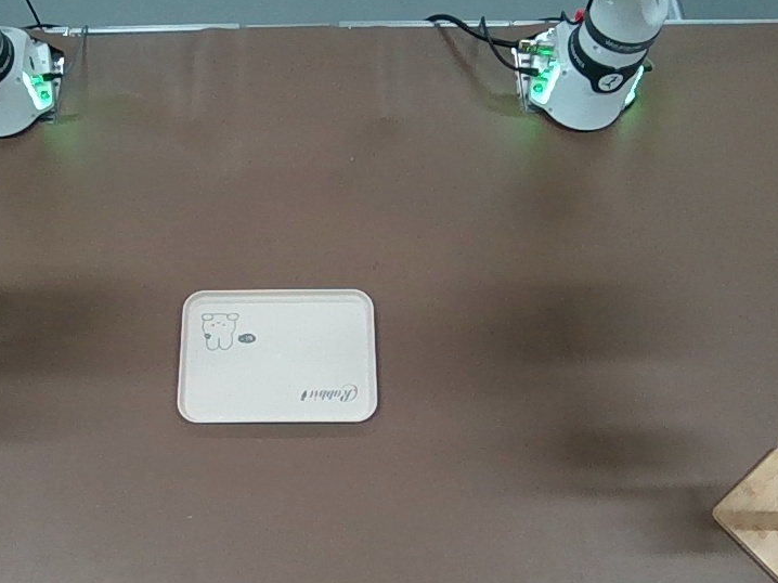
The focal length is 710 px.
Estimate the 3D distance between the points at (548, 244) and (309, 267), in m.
0.399
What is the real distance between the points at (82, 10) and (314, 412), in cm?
195.0
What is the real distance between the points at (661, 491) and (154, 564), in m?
0.742
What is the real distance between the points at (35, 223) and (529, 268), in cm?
83.6
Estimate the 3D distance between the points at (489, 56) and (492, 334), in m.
0.556
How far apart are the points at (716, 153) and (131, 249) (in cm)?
103.0
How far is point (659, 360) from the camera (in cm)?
111.2
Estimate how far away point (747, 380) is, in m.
1.099
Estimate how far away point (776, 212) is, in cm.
120.7
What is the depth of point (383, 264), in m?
1.182
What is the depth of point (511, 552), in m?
1.012
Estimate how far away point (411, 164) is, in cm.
124.9
